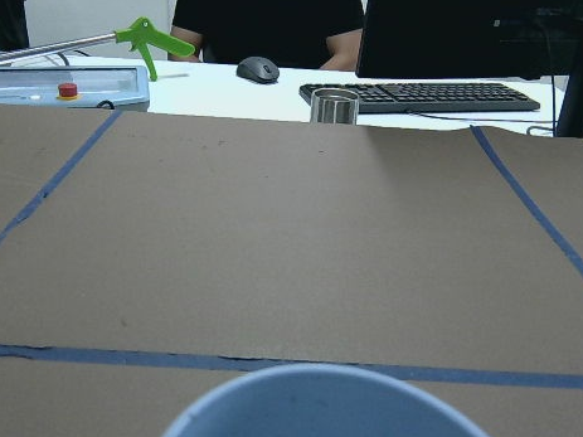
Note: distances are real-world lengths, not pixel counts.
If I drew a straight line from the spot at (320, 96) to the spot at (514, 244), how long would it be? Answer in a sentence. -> A straight line from the spot at (320, 96) to the spot at (514, 244) would be 13.6 in long.
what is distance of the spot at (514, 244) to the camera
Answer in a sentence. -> Seen from the camera, the spot at (514, 244) lies at a depth of 17.0 in.
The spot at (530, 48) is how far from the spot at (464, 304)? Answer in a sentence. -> distance from the spot at (464, 304) to the spot at (530, 48) is roughly 20.9 in
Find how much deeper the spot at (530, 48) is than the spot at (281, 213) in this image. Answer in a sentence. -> Seen from the camera, the spot at (530, 48) lies further off than the spot at (281, 213) by about 12.3 in.
